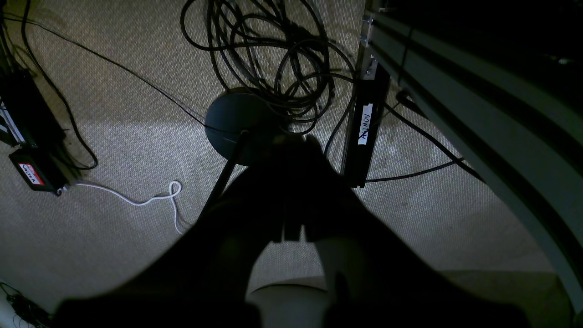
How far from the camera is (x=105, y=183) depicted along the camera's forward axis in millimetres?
461
